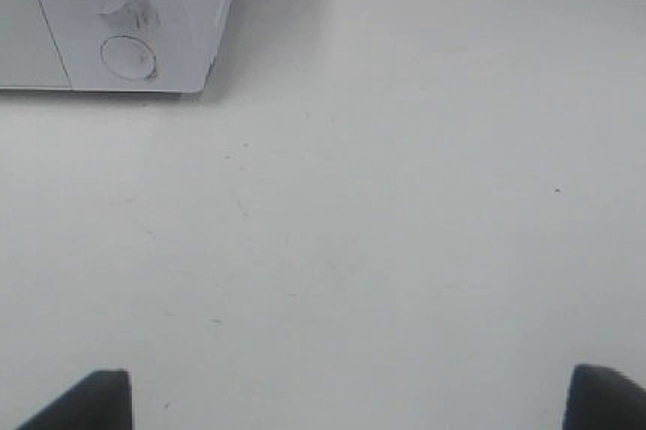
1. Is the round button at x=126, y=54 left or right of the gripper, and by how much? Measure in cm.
13.8 cm left
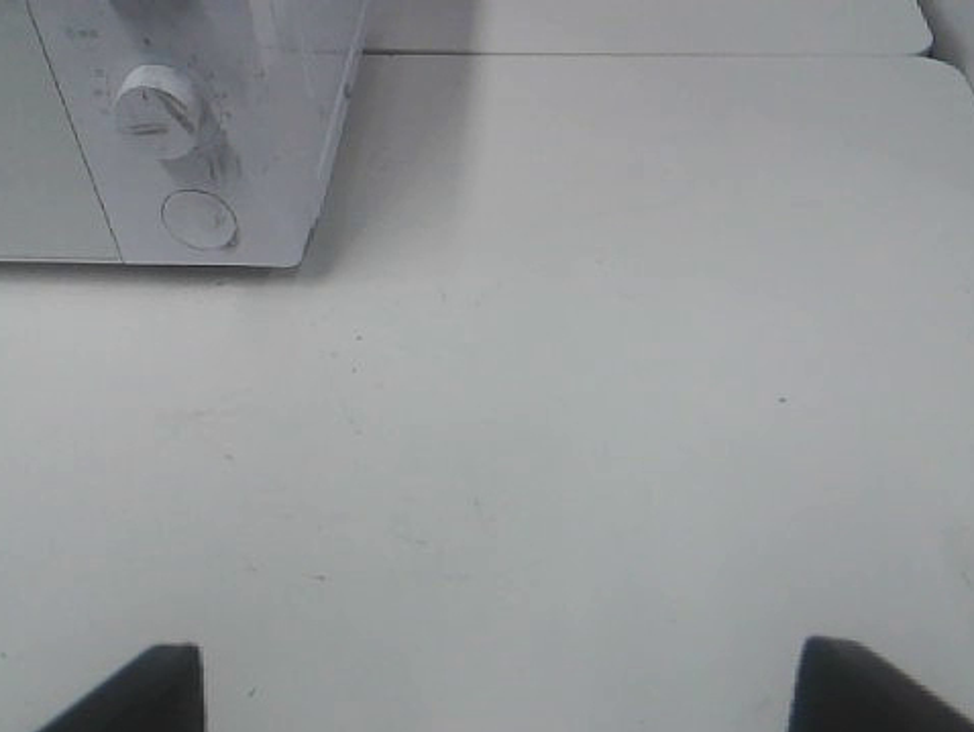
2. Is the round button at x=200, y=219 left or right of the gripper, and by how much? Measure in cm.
13.6 cm left
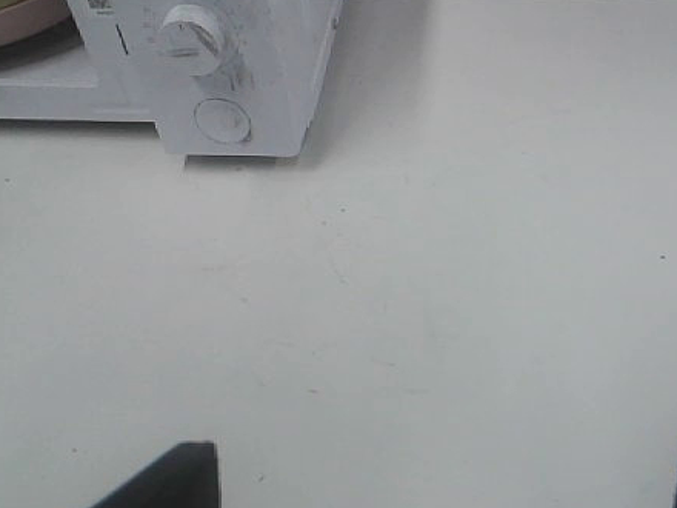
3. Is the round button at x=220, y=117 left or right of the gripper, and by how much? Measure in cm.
13.8 cm left
